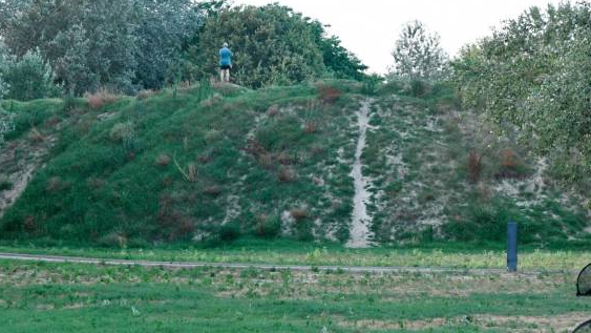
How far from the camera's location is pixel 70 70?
73.7m

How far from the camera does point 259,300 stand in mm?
20910

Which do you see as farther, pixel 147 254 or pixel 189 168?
pixel 189 168

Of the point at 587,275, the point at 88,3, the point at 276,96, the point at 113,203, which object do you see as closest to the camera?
the point at 587,275

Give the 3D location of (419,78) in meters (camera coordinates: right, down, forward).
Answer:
(7.96, -5.67, 60.14)

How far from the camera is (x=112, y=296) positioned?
21.6m

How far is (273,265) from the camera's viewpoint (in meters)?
29.4

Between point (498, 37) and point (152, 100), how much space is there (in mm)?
28049

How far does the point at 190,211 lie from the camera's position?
47229 millimetres

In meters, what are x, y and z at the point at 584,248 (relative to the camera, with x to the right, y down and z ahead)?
(12.97, 3.68, 42.10)

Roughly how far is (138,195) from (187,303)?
28.9 metres

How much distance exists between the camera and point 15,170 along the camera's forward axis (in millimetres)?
53644

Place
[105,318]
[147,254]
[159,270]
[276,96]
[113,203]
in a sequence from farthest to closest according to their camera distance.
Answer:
[276,96] → [113,203] → [147,254] → [159,270] → [105,318]

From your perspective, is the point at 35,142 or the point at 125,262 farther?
the point at 35,142

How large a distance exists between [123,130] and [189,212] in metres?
9.22

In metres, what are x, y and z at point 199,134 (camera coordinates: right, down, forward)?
(-5.47, -1.80, 53.69)

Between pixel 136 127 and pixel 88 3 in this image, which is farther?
pixel 88 3

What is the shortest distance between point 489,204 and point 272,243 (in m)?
11.3

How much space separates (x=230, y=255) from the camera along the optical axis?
3580cm

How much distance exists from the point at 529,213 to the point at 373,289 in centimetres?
2415

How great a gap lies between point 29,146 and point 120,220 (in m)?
12.2

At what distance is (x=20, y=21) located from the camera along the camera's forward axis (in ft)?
237

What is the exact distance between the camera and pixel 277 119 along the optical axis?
54414mm
